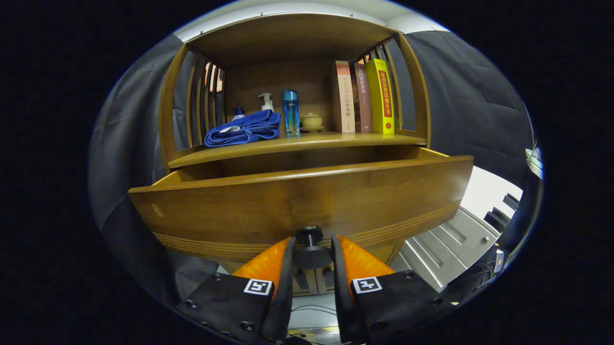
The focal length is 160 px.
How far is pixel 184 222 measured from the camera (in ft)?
0.46

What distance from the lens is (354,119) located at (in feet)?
1.46

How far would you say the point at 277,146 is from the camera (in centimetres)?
23.9

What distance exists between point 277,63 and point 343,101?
1.187 ft

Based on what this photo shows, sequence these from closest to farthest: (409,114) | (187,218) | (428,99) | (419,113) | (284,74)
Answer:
1. (187,218)
2. (428,99)
3. (419,113)
4. (284,74)
5. (409,114)

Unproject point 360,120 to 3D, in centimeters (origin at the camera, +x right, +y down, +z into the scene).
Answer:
(14.6, -20.3, 42.7)

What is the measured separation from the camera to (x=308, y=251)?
117 mm

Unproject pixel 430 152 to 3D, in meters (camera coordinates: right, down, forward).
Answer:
(0.231, -0.059, 0.236)

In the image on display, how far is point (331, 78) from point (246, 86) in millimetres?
329

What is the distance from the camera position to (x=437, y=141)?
0.87 meters

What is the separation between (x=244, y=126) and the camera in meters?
0.34

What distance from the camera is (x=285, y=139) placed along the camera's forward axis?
1.066ft

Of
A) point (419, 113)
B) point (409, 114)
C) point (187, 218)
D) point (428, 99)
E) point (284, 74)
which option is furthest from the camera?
point (409, 114)

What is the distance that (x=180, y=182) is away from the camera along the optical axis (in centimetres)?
23.5

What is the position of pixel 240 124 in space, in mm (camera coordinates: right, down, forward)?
(-176, -156, 340)

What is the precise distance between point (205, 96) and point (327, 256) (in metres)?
0.56

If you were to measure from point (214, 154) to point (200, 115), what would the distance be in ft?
0.77

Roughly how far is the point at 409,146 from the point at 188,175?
19.50 inches

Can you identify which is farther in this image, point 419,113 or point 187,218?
point 419,113

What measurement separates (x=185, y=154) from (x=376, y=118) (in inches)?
20.49

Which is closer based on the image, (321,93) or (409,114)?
(321,93)

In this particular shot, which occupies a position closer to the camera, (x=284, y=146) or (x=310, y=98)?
(x=284, y=146)

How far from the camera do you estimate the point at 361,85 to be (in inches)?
14.87
